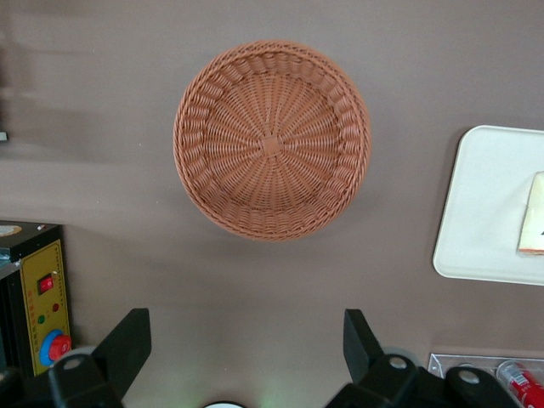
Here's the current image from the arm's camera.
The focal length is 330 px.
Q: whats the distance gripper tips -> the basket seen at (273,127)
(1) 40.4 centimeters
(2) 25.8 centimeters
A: 1
